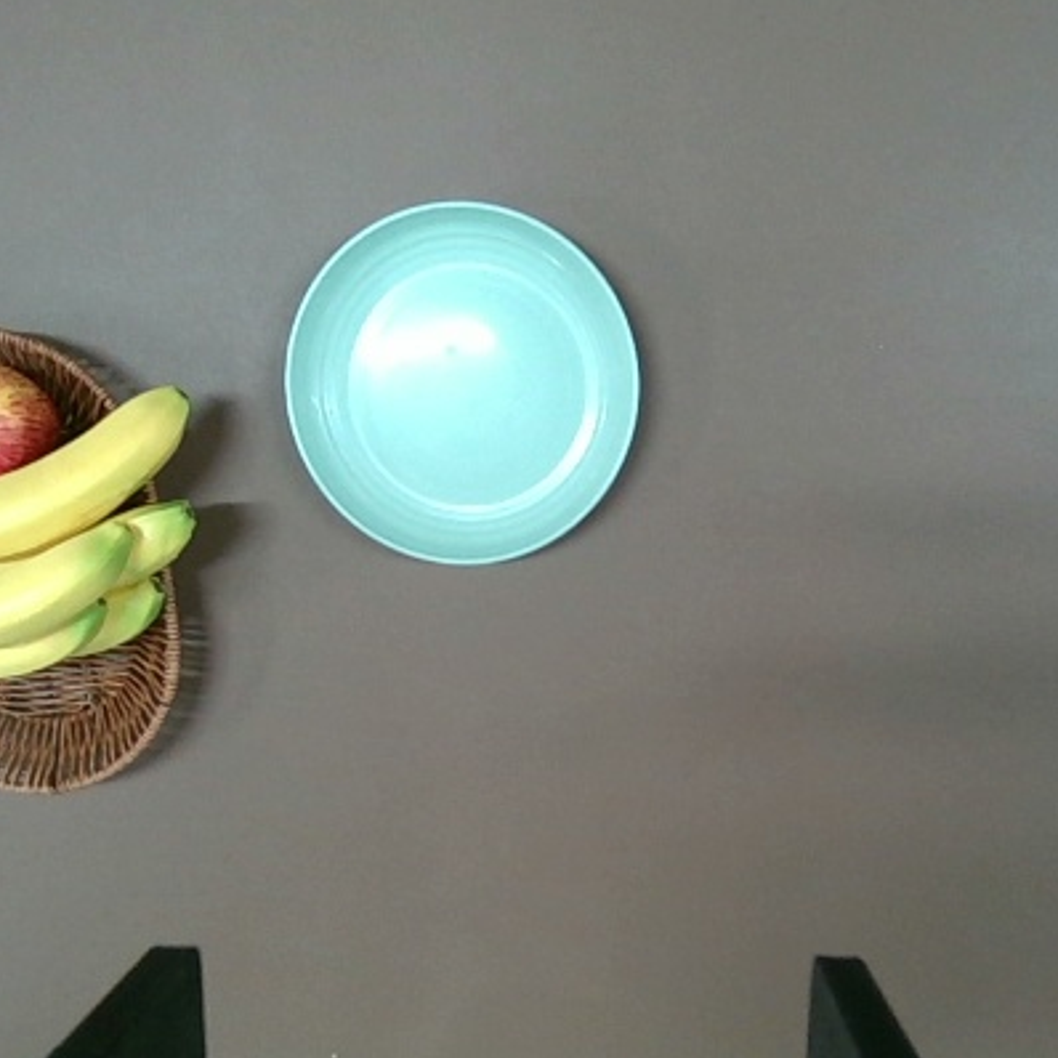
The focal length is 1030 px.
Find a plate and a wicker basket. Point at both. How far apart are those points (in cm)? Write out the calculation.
Plate: at (461, 352), depth ≈ 58.8 cm
Wicker basket: at (70, 724), depth ≈ 64.5 cm
Difference across the image ≈ 33.4 cm
Depth difference = 64.5 - 58.8 = 5.7 cm
Distance = √(difference across the image² + depth difference²) = √(33.4² + 5.7²) = 33.9 cm
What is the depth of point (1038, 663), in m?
0.620
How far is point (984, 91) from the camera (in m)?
0.550
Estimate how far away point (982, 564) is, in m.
0.608
